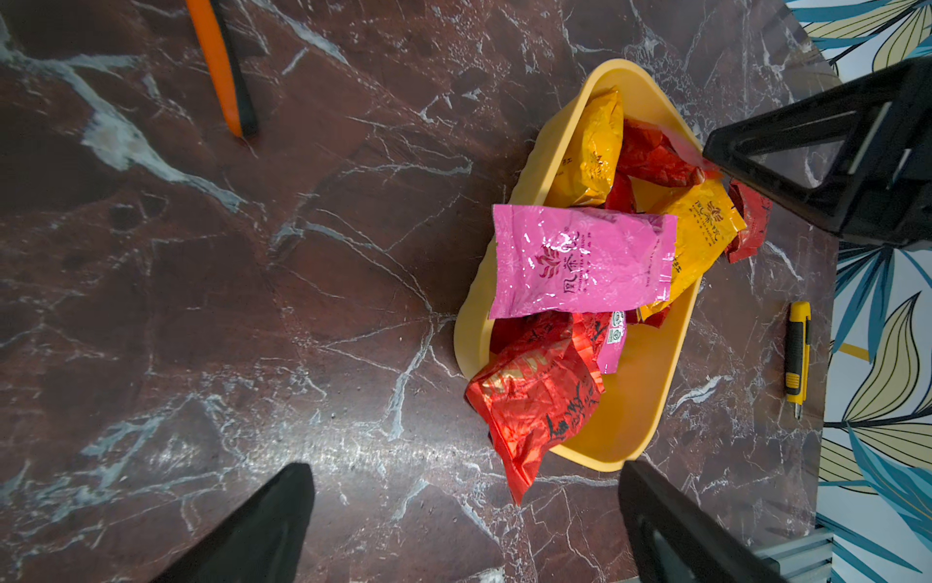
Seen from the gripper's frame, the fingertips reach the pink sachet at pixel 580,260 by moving 5.9 cm right, 2.5 cm up and 9.4 cm forward.
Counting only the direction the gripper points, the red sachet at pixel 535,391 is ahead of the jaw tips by 5.6 cm.
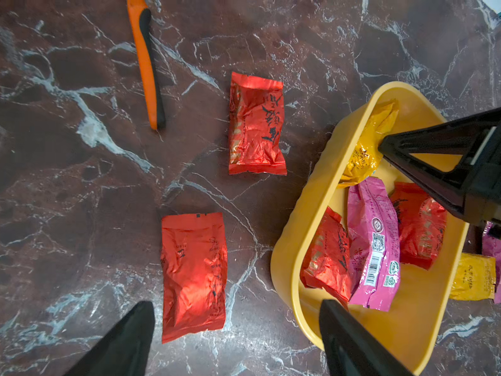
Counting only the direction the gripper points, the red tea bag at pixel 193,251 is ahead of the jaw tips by 7.6 cm.
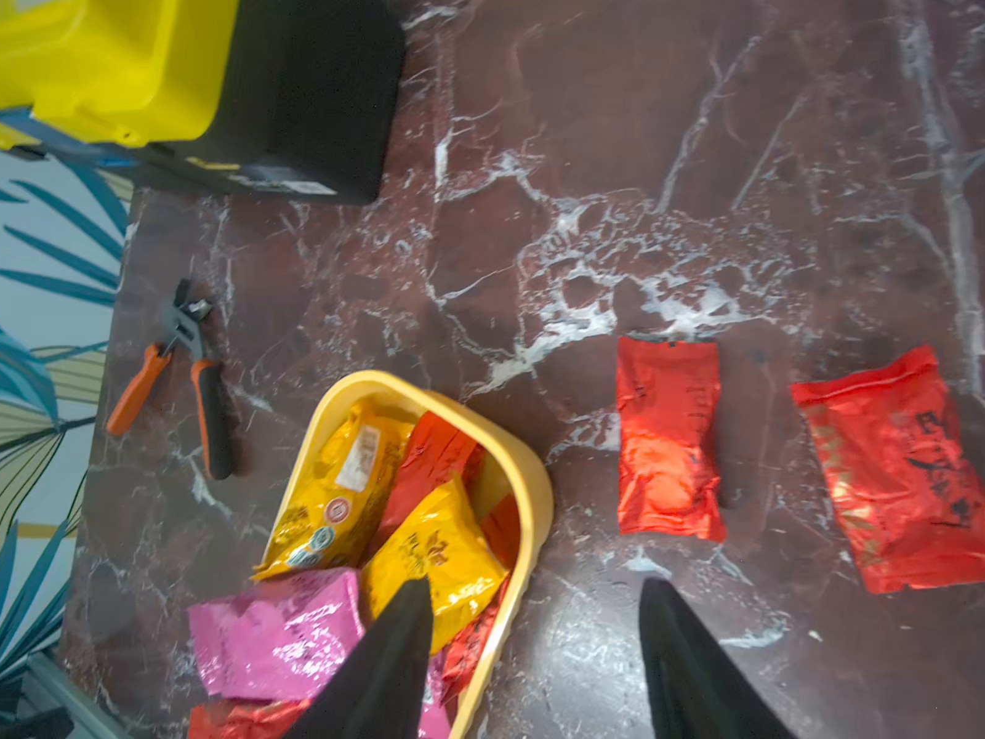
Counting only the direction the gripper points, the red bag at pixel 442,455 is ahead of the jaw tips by 15.4 cm.
